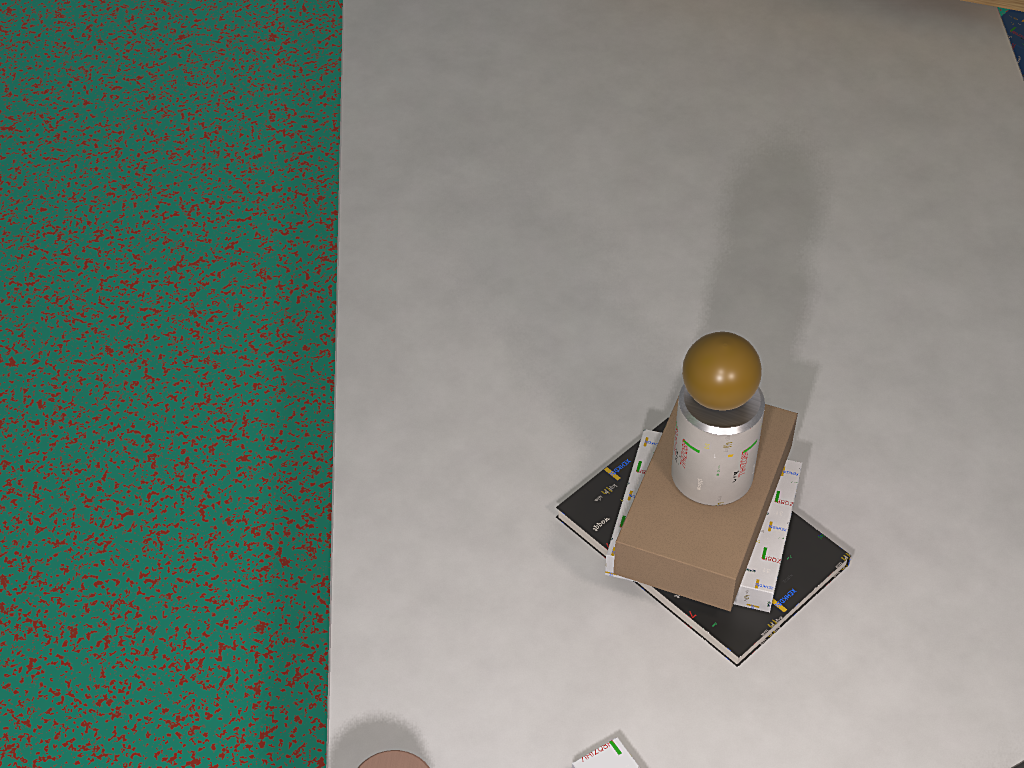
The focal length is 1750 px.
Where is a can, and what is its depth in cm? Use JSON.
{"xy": [716, 449], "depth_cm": 149.4}
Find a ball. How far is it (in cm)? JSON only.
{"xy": [722, 371], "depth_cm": 144.1}
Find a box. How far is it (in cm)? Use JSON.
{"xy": [695, 532], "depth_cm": 154.2}
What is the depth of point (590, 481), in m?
1.69
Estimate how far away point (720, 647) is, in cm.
157.7
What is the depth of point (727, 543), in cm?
153.4
